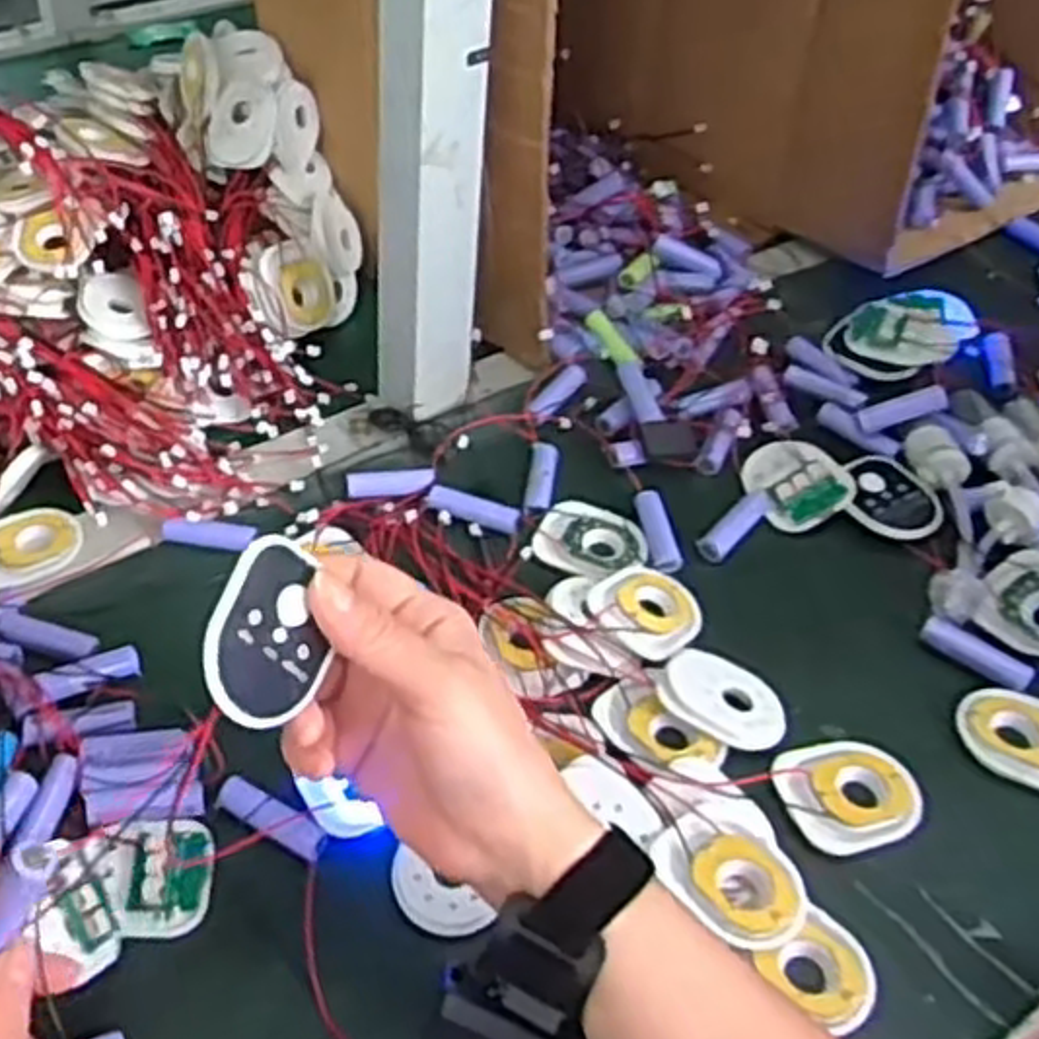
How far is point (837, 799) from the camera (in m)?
0.50
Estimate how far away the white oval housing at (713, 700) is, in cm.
53.9
